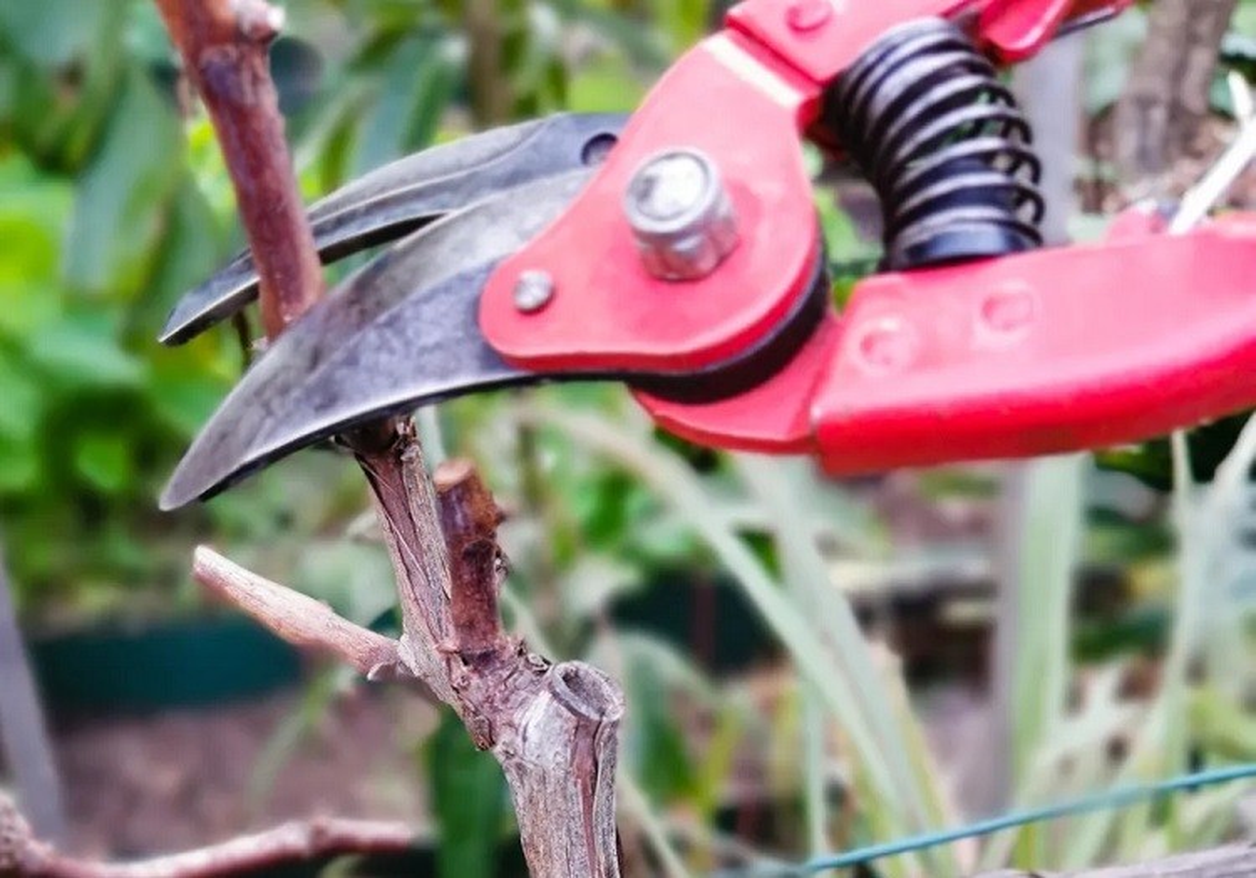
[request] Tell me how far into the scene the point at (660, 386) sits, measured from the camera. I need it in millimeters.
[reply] It's roughly 248 mm from the lens.
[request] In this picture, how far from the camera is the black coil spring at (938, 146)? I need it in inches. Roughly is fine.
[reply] Approximately 10 in.
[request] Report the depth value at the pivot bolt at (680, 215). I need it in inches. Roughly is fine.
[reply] Its depth is about 9 in.
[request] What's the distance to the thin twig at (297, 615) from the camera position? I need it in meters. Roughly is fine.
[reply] Depth: 0.25 m.
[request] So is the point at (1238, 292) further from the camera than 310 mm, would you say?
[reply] No.
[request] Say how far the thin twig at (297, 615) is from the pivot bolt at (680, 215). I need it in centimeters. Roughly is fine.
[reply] Straight line: 7 cm.
